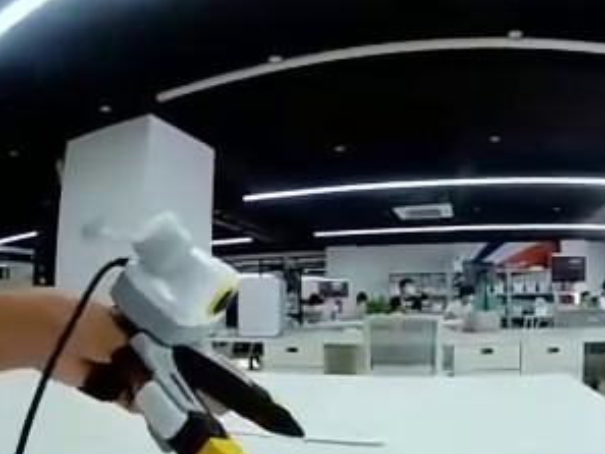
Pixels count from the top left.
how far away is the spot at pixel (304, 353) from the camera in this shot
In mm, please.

2613

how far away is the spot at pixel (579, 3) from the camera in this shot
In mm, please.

2050

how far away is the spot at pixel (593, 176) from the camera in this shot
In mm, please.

4422

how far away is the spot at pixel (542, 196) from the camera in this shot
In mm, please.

5045

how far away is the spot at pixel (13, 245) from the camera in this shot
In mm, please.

5065

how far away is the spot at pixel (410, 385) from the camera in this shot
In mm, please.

1021

